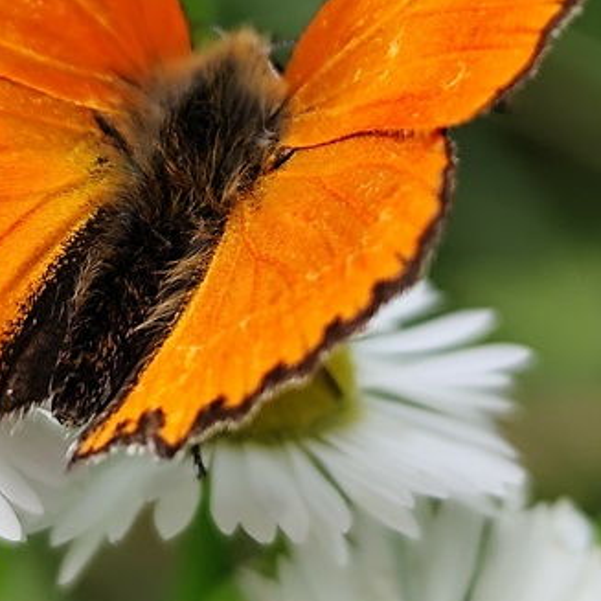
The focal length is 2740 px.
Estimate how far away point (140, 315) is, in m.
0.07
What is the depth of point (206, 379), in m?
0.06
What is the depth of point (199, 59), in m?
0.08
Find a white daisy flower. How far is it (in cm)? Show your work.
Location: (329, 445)
Edge pixels: (54, 537), (528, 357)
Apparent size = √((528 − 54)² + (537 − 357)²) = 507 px
Real size ≈ 1.4 cm
Distance = focal length × real size / apparent size = 2740 × 1.4 / 507 = 7.6 cm
